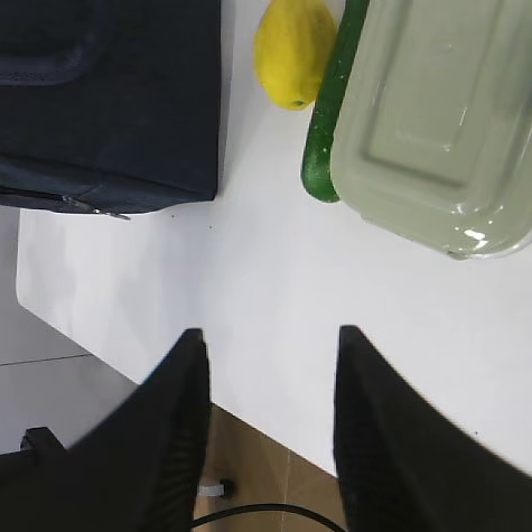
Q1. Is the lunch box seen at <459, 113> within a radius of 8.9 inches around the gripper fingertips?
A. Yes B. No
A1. A. Yes

